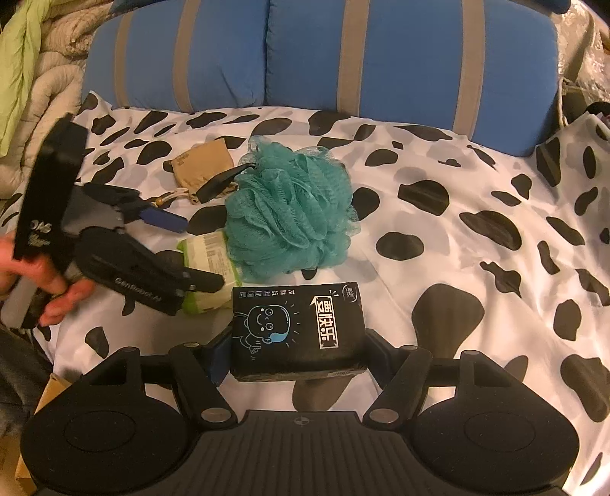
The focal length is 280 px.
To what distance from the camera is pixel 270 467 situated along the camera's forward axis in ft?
0.139

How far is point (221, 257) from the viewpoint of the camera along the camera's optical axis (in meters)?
0.273

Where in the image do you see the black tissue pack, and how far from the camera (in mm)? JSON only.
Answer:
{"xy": [298, 331], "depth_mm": 125}

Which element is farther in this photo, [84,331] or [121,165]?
[121,165]

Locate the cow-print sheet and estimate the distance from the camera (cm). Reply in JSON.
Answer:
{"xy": [477, 237], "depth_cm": 28.7}

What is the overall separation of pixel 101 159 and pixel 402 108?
641mm

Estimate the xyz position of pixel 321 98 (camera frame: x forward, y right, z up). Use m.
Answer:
(0.485, 0.040, 0.321)

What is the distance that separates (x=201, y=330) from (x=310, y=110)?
46.5cm

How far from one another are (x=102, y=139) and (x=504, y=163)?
0.914m

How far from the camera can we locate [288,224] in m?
0.219

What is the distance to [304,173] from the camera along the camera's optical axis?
219 mm

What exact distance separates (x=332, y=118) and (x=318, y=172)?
0.331m

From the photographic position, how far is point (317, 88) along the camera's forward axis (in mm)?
474

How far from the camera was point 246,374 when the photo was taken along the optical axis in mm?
115

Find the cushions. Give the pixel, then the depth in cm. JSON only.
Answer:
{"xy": [400, 57], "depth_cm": 37.8}

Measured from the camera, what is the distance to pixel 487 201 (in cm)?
30.5

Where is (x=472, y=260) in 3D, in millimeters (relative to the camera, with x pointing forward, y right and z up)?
(267, 183, 5)

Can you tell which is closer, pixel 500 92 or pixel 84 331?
pixel 84 331

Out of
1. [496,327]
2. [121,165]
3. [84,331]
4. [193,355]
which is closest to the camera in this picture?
[193,355]

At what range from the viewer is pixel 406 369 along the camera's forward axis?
7.7cm
